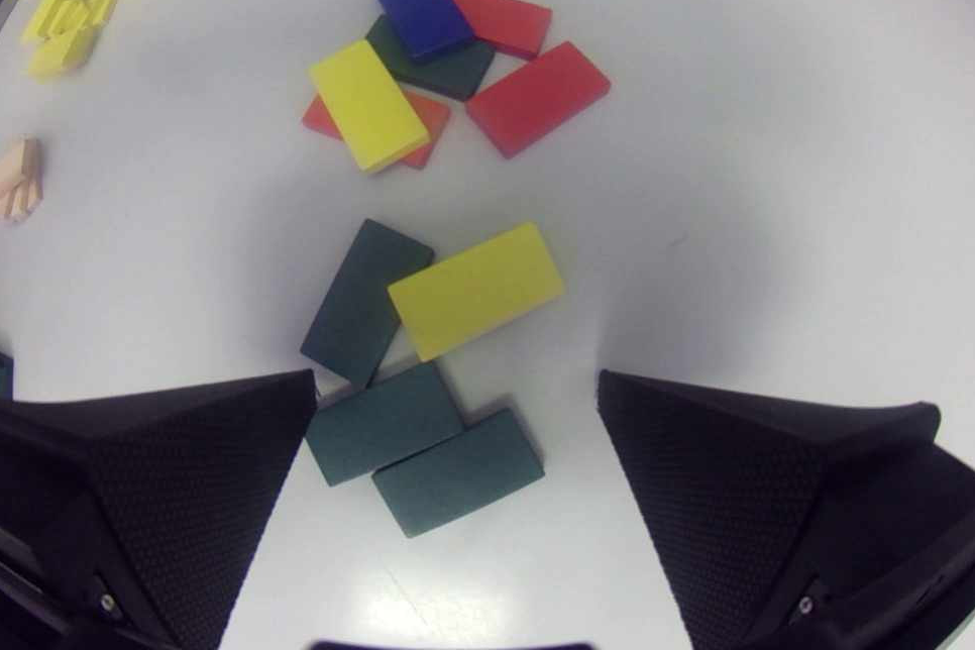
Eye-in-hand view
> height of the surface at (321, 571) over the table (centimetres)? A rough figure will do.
about 0 centimeters
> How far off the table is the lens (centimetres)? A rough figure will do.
about 13 centimeters
